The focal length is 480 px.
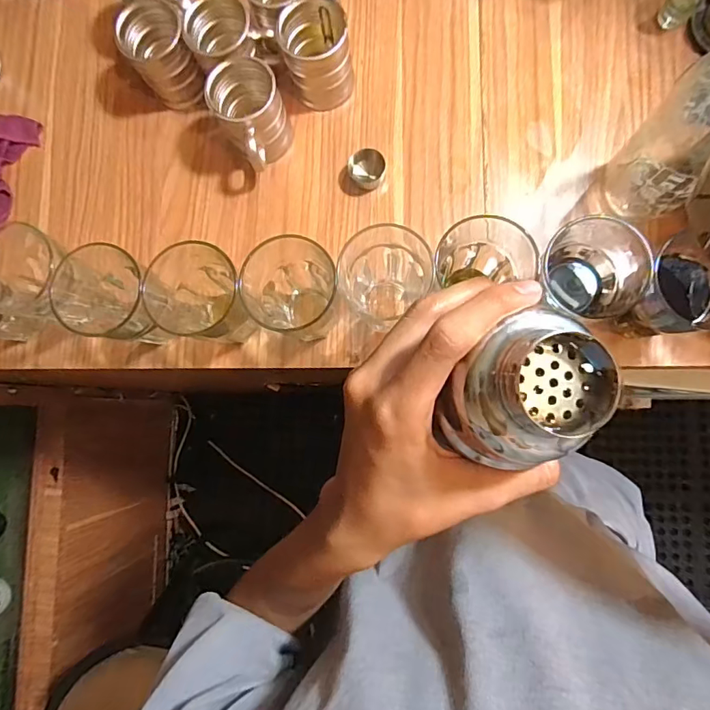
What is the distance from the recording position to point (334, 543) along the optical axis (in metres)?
0.260

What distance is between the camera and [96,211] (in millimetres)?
589

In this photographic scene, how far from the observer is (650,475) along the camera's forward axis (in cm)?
140.8

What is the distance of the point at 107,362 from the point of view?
0.567 metres

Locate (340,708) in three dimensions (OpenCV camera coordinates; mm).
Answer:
(-7, 160, 216)

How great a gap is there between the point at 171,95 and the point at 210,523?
4.429 feet

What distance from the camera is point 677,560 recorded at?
4.461ft

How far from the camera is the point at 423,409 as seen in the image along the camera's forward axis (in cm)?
21.0

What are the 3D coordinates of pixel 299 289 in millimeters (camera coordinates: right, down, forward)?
(-63, -75, 544)

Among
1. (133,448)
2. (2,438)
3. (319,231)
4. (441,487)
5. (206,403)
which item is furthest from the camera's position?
(206,403)

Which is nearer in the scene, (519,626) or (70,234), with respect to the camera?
(519,626)

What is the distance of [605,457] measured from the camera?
143.2cm

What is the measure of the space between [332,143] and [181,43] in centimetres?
19.1

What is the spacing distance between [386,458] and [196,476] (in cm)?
149.4

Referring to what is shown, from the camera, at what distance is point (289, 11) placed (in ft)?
1.638

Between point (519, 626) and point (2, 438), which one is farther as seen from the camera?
point (2, 438)

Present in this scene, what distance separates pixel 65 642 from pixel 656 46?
1.542 meters

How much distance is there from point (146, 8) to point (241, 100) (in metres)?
0.135

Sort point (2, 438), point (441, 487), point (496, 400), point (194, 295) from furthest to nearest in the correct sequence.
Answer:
point (2, 438) > point (194, 295) > point (441, 487) > point (496, 400)

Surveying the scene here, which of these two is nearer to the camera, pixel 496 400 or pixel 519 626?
pixel 496 400

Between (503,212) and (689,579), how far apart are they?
1372mm

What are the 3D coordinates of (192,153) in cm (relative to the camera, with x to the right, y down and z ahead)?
(-20.1, -24.9, 58.9)

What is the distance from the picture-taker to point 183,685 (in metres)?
0.298
